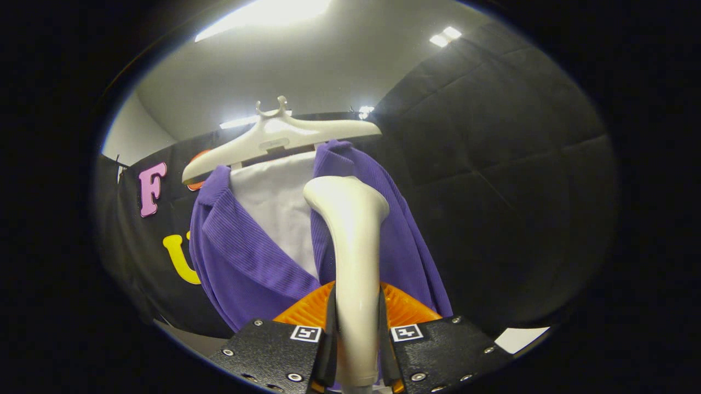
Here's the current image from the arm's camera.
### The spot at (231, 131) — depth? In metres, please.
Approximately 0.791 m

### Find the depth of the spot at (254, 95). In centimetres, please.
Approximately 166.4 cm

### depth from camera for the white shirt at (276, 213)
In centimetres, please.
Approximately 23.2 cm

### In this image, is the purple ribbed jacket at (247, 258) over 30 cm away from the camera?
No

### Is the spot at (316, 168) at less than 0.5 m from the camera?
Yes

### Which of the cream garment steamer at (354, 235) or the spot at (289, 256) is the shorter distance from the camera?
The cream garment steamer at (354, 235)

